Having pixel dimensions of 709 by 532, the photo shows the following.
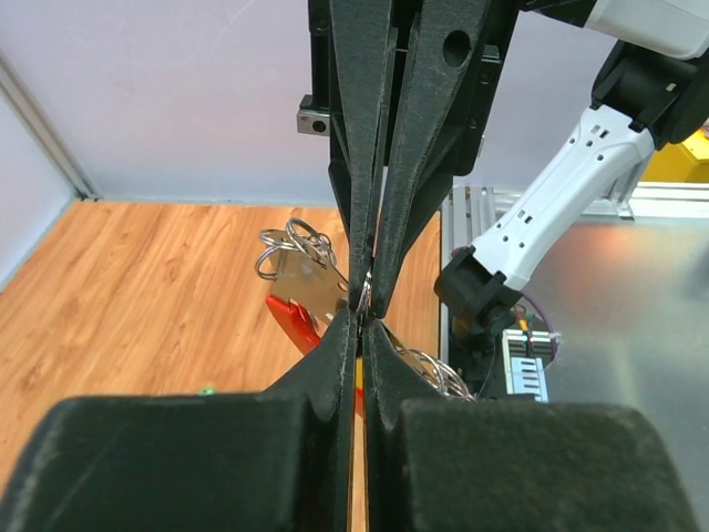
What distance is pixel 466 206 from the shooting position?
29.96 inches

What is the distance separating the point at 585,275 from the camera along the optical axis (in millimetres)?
644

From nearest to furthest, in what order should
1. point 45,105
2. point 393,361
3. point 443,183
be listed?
point 393,361 → point 443,183 → point 45,105

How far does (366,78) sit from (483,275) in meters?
0.373

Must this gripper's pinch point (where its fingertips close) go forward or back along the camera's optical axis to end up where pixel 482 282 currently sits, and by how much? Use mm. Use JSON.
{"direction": "forward", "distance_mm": 319}

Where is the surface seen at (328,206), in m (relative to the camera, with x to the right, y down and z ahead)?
(-0.065, -0.125, 0.861)

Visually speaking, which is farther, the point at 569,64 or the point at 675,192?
the point at 675,192

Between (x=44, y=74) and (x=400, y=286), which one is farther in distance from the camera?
(x=44, y=74)

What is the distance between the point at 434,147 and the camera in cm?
15.1

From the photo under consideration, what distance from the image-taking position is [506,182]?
782mm

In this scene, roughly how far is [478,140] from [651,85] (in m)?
0.319

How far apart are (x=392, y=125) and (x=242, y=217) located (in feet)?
2.236

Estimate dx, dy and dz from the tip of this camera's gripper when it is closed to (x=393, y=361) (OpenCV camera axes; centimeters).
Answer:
(0.8, 0.2, -5.1)

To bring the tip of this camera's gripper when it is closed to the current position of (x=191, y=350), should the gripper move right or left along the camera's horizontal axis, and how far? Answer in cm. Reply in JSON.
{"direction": "left", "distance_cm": 23.8}

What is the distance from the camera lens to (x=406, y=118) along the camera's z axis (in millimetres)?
127

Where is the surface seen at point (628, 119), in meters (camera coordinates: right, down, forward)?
(0.247, -0.139, 0.395)

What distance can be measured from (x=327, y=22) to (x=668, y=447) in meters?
0.565

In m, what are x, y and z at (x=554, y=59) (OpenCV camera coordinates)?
(0.276, -0.301, 0.613)

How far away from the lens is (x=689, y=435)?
487mm

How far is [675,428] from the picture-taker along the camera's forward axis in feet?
1.618

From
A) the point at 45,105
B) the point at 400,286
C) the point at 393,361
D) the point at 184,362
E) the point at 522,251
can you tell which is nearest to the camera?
the point at 393,361

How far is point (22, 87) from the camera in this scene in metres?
0.725

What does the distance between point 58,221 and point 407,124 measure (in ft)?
2.950

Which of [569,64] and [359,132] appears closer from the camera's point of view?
[359,132]

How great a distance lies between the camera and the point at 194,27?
24.56 inches

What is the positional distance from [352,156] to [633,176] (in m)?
0.731

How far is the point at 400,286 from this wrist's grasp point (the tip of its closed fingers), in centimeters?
50.9
